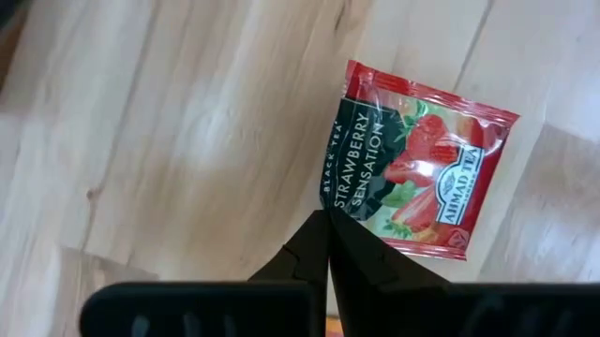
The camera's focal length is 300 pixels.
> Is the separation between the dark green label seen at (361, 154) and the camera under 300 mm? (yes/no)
yes
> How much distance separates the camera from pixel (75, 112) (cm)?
~11.5 cm
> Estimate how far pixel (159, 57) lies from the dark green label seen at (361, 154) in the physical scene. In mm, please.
~85 mm
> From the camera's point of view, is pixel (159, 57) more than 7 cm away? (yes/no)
yes
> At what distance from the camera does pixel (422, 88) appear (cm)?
~11.7 cm
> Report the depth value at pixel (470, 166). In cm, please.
~12.2 cm
